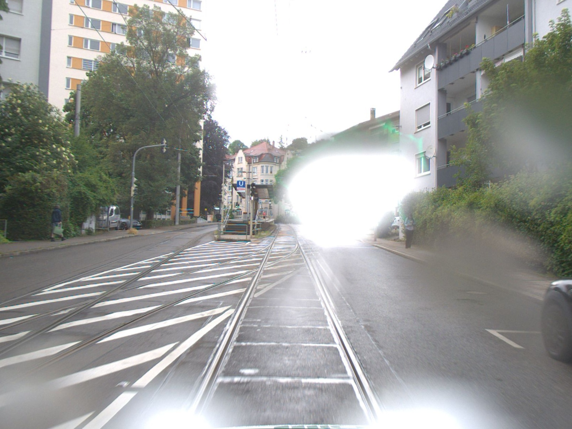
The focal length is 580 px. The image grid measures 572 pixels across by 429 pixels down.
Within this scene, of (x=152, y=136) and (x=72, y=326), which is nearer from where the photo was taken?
(x=72, y=326)

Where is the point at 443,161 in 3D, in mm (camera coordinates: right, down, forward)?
(9058, -2904, 33165)

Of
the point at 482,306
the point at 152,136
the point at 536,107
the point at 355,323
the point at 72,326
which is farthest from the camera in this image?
the point at 152,136

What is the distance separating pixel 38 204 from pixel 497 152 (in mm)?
21069

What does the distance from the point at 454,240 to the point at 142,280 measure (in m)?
15.4

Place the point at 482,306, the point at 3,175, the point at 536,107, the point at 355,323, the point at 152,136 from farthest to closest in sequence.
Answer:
the point at 152,136 → the point at 3,175 → the point at 536,107 → the point at 482,306 → the point at 355,323

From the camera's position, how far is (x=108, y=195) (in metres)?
35.7

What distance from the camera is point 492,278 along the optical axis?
14583 mm

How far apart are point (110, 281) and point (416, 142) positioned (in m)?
27.0

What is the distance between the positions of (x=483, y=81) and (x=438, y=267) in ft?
47.5

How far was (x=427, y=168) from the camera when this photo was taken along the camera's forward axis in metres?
38.8

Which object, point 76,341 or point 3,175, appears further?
point 3,175

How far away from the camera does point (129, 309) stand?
910cm

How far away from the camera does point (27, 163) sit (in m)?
29.9

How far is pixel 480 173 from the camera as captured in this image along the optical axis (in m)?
26.7

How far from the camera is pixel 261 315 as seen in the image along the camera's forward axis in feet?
29.3

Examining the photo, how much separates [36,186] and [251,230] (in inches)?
549

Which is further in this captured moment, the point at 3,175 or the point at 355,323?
the point at 3,175

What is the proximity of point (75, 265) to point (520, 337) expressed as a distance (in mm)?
13009

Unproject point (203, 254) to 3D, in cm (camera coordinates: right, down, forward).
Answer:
(-315, 143, 2197)

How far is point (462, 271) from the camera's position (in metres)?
16.4

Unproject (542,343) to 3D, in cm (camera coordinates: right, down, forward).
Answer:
(329, 157, 739)

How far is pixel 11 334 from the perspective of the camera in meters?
7.23
